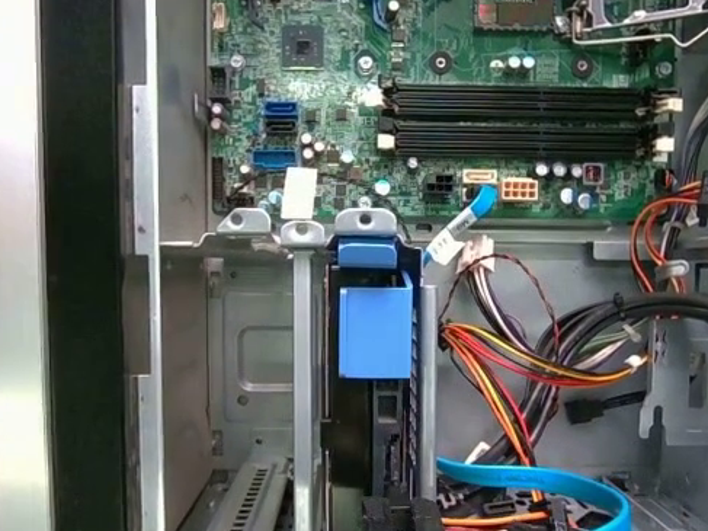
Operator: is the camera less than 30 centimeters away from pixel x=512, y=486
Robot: yes
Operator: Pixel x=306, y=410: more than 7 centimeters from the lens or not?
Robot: yes
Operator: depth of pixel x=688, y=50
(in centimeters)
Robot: 31.4 centimeters
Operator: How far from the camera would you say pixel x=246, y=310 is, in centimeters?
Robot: 31.9 centimeters
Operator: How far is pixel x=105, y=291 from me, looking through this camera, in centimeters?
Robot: 14.8 centimeters
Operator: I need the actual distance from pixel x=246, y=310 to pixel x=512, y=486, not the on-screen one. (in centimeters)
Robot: 17.2 centimeters
